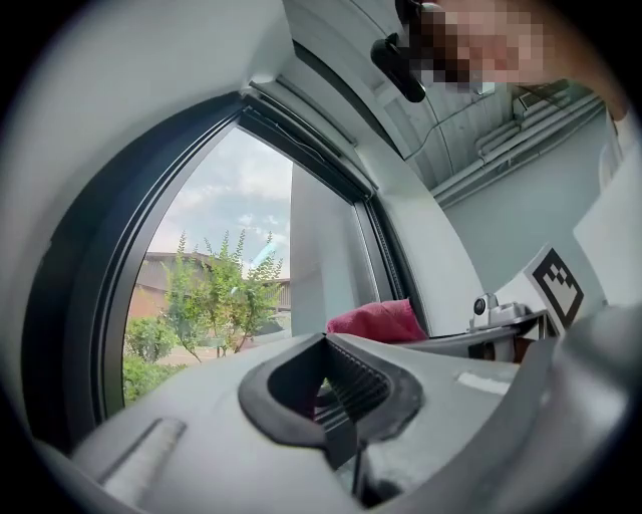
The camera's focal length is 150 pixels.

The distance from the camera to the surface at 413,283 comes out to 0.520 m.
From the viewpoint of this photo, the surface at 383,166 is 0.784 m away.
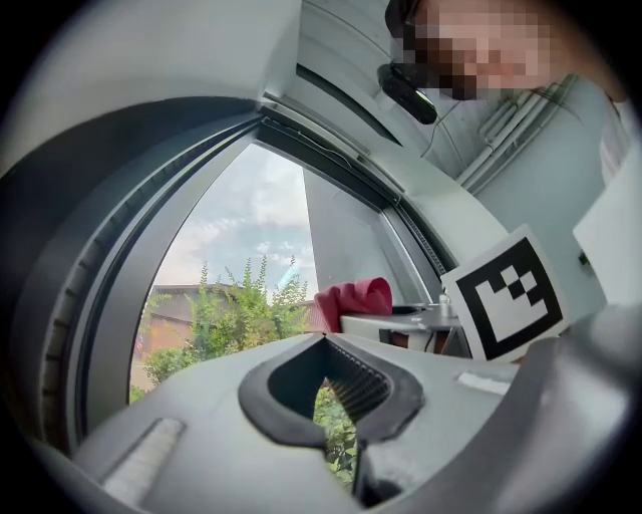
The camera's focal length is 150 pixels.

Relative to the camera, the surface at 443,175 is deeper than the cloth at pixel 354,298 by 0.369 m.
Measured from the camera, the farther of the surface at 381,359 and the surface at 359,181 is the surface at 359,181.
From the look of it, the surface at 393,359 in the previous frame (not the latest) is 0.063 m from the camera.
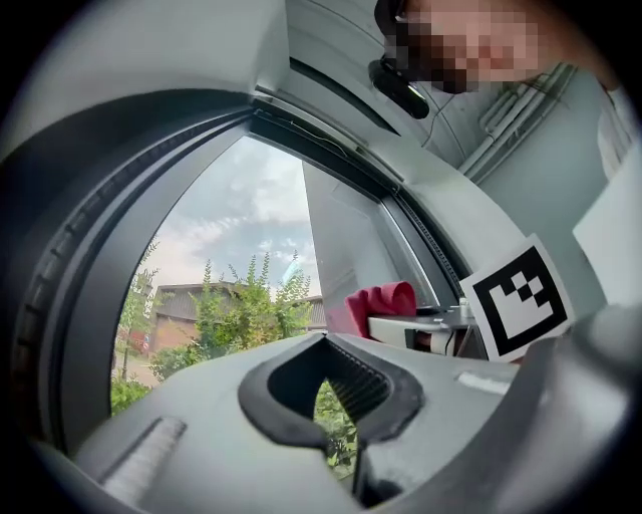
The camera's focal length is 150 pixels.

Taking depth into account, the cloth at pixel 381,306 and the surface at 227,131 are 0.387 m apart.
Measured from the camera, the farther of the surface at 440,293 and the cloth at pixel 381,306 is the surface at 440,293.
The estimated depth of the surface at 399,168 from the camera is 0.713 m.
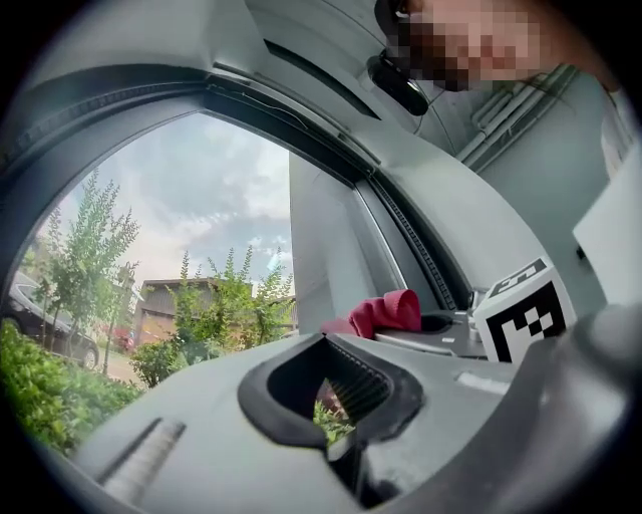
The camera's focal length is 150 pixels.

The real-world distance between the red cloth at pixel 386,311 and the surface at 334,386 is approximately 0.104 m.
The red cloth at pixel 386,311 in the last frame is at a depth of 0.163 m.
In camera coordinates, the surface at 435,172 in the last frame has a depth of 0.406 m.
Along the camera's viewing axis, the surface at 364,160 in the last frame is 0.540 m out.
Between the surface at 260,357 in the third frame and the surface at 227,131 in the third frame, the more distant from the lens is the surface at 227,131 in the third frame.
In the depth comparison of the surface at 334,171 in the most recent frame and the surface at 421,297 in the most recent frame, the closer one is the surface at 421,297 in the most recent frame.
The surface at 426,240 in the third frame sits 0.484 m from the camera.
